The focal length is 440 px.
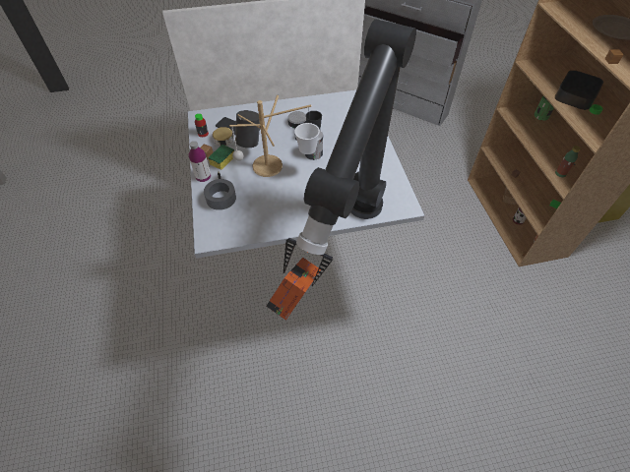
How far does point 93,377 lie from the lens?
205.8 centimetres

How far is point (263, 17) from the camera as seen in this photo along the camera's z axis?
6.155ft

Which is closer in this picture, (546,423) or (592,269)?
(546,423)

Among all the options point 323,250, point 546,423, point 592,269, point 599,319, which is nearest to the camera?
point 323,250

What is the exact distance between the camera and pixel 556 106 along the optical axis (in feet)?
6.309

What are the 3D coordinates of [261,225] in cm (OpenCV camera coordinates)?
(-19.4, -3.7, 157.9)

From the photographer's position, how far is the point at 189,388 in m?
2.023

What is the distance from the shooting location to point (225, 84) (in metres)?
2.091

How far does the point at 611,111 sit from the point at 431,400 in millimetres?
1503

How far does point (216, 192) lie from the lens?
1673mm

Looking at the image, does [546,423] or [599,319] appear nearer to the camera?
[546,423]

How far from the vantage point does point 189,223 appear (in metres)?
2.606

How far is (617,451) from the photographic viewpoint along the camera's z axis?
1859 millimetres

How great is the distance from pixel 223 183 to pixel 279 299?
0.703m

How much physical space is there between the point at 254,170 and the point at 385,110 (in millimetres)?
654

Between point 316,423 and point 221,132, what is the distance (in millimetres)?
1330

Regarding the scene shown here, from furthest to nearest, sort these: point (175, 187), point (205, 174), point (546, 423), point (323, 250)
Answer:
point (175, 187)
point (546, 423)
point (205, 174)
point (323, 250)

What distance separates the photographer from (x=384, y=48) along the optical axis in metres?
1.100

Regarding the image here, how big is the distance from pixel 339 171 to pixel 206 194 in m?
0.722

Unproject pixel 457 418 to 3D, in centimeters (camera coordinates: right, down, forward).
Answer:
(63.3, 81.2, 194.2)

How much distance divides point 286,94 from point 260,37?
32.9 centimetres

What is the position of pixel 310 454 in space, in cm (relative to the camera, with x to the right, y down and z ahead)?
(-1.9, 93.1, 185.6)
